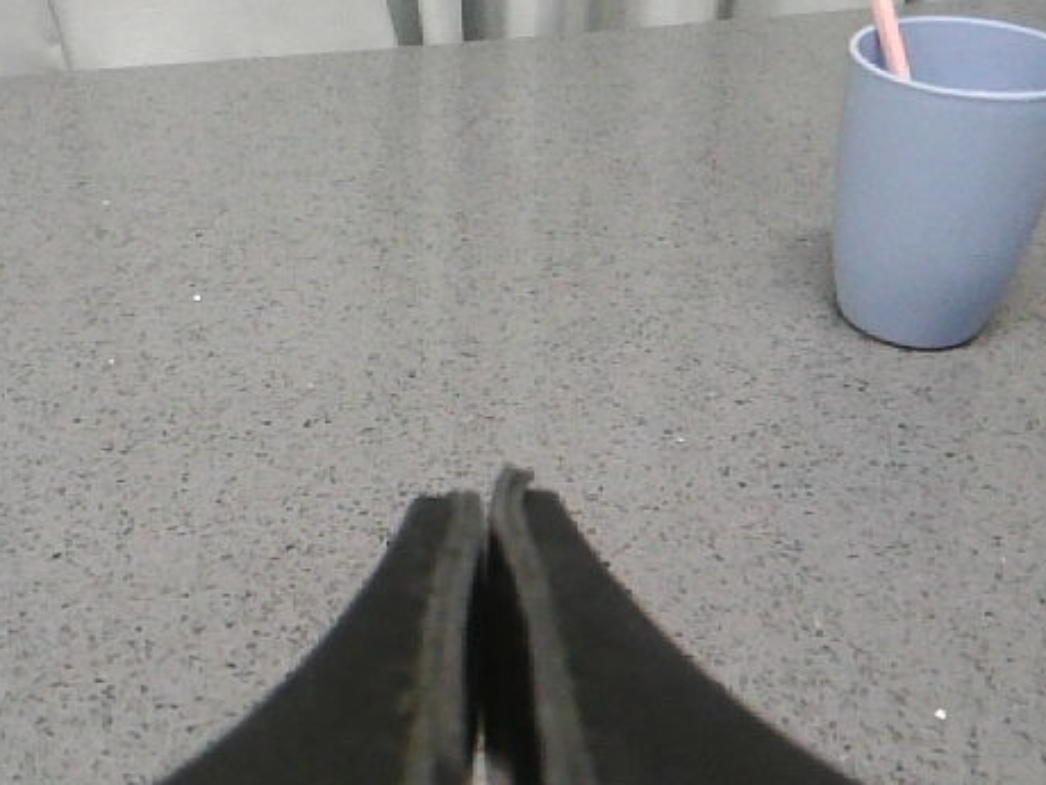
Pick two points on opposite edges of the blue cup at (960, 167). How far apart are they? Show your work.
Actual span ≈ 11.9 cm
Edges: (942, 345), (976, 20)
Span in pixels = √((976 − 942)² + (345 − 20)²) = 327 px
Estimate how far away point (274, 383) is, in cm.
40.2
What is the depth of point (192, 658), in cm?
29.8
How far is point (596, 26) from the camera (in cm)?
77.0
